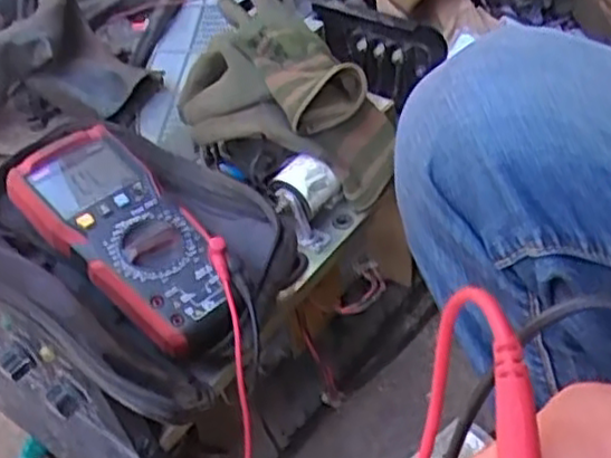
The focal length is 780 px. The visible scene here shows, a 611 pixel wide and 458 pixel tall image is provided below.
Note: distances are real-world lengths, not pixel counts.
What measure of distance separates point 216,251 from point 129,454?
148 millimetres

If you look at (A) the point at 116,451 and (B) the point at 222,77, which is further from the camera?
(B) the point at 222,77

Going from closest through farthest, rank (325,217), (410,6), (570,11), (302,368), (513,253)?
(513,253), (325,217), (302,368), (410,6), (570,11)

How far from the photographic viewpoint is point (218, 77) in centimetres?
66.9

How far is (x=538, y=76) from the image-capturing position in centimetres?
34.2

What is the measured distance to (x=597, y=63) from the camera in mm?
348

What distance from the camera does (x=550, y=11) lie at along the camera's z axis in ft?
3.868

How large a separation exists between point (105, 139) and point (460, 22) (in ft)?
1.999

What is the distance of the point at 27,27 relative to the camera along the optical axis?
999mm

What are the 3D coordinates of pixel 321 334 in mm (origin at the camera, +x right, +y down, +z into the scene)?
(16, 105, 778)

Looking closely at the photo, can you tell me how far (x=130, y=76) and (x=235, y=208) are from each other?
1.867ft

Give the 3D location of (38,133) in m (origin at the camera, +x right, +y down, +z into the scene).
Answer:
(-0.387, -0.139, 1.149)

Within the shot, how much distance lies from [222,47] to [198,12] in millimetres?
532

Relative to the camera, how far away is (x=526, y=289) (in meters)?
0.366

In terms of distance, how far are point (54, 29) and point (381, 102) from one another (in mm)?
611

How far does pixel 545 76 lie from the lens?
1.124ft

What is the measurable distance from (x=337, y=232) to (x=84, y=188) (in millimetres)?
205

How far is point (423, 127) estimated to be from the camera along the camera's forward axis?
371 mm

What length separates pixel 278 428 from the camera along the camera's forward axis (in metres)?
0.715

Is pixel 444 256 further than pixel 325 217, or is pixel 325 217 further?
pixel 325 217

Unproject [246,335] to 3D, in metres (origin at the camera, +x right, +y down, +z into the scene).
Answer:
(-0.042, 0.076, 0.555)

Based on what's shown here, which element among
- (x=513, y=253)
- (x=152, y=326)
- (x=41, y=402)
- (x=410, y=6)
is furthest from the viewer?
(x=410, y=6)
